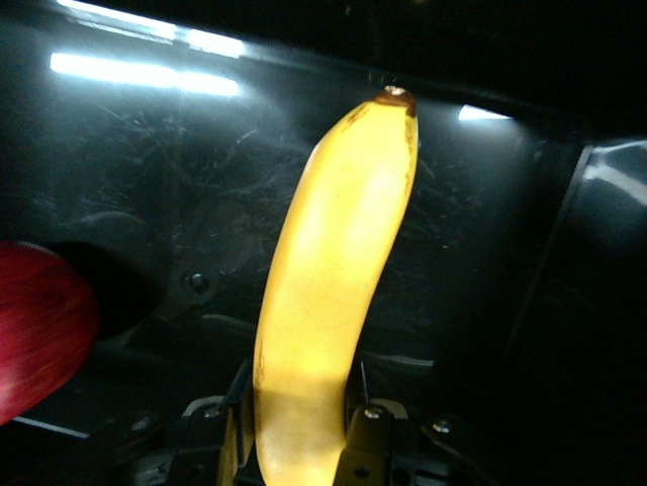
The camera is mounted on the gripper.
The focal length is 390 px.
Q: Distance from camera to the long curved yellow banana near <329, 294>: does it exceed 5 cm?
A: yep
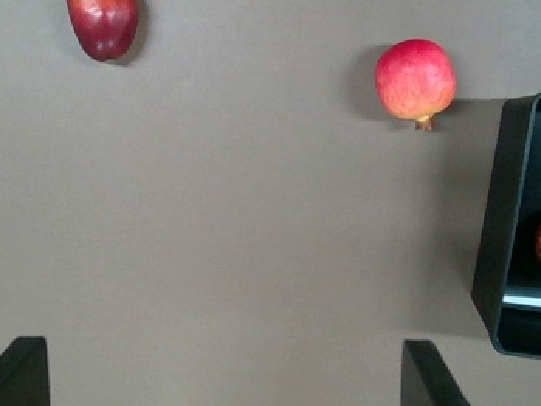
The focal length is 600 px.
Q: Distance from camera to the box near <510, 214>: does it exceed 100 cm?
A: nope
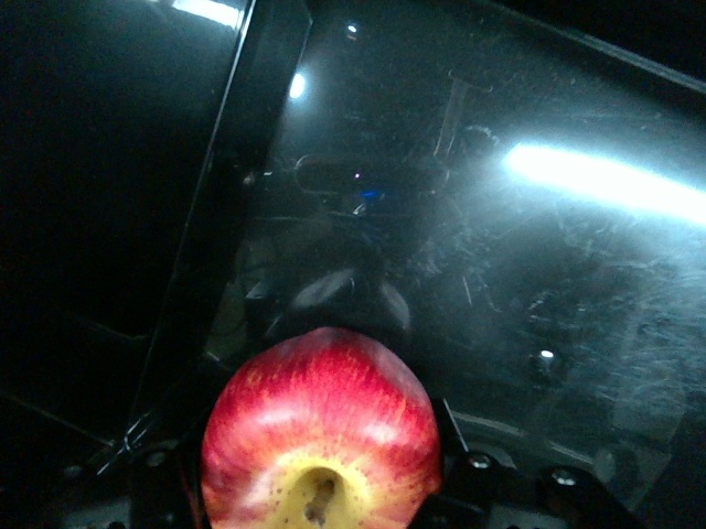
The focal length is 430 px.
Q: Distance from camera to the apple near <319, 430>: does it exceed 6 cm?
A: yep
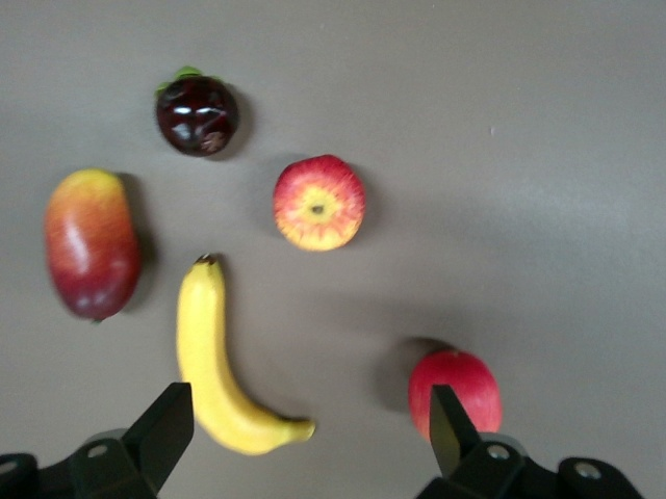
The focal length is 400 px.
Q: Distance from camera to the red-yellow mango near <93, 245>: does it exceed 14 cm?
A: yep
